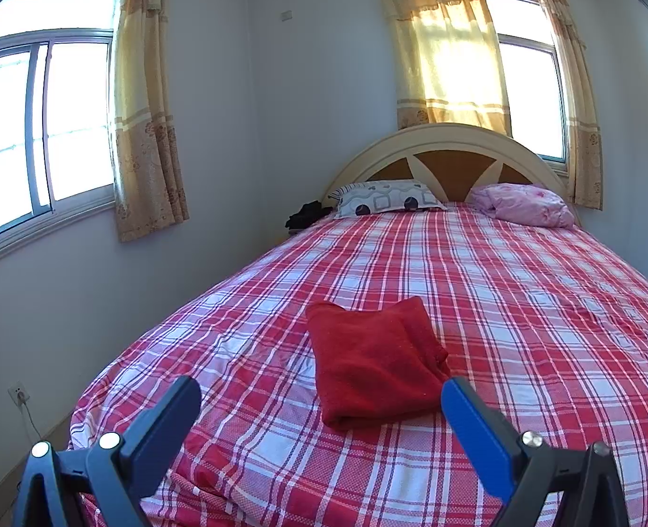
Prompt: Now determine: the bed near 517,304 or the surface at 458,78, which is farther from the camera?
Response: surface at 458,78

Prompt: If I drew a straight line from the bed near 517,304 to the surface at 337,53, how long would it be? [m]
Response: 2.09

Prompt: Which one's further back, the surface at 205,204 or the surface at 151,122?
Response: surface at 205,204

